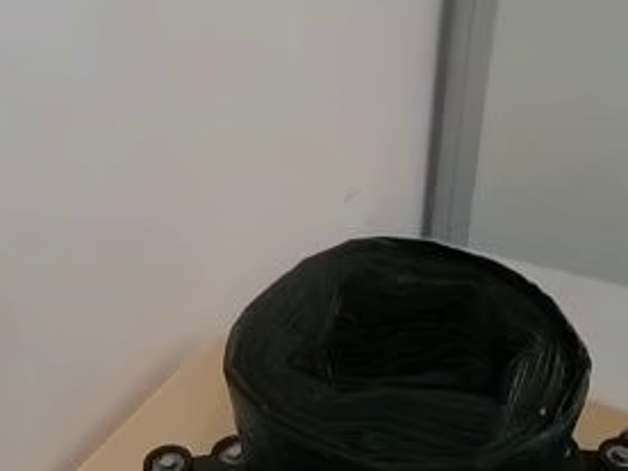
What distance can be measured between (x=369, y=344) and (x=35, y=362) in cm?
21.8

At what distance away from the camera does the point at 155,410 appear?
395 mm

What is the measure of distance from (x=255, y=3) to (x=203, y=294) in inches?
5.41

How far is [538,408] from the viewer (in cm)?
12.8

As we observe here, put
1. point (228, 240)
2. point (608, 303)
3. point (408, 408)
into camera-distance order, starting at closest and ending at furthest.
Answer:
point (408, 408)
point (228, 240)
point (608, 303)

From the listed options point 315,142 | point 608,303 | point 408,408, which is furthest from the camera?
point 608,303

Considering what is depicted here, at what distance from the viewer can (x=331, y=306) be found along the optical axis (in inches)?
5.78

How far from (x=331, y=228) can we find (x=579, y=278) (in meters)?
0.205

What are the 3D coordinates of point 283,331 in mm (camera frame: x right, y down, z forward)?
(-5, 15, 143)

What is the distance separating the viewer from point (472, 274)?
146 millimetres

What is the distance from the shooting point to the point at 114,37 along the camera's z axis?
32.7 centimetres

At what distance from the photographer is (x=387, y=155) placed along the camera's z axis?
641 mm

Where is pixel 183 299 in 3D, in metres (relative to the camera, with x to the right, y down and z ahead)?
(-0.060, 0.030, 0.419)

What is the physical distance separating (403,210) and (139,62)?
393mm

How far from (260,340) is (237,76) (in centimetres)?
28.8

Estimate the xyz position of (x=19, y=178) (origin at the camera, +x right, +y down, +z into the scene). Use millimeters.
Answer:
(-96, -18, 299)

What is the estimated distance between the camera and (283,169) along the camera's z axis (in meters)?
0.482

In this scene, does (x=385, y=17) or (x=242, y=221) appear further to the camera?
(x=385, y=17)

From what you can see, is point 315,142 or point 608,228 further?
point 608,228

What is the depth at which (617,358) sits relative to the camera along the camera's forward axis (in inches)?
22.25

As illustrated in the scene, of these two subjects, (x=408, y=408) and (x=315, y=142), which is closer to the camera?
(x=408, y=408)

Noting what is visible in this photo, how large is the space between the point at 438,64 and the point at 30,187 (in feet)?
1.482

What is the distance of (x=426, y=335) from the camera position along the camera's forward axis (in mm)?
146
